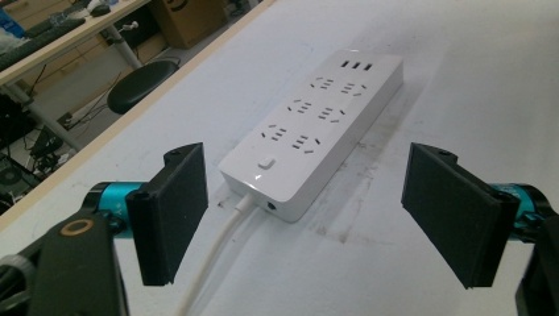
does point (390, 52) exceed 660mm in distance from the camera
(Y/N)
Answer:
N.
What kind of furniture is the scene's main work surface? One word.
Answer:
Table
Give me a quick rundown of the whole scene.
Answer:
A white power strip with several outlets and three USB ports lies on a white tabletop, its cord running toward the camera. Two black gripper fingers frame it from the left and right. In the background at upper left there's a black stool, another desk with some items on it, and a cardboard box.
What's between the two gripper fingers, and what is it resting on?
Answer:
A white power strip is resting on the white tabletop between the fingers.
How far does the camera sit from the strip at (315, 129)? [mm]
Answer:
263mm.
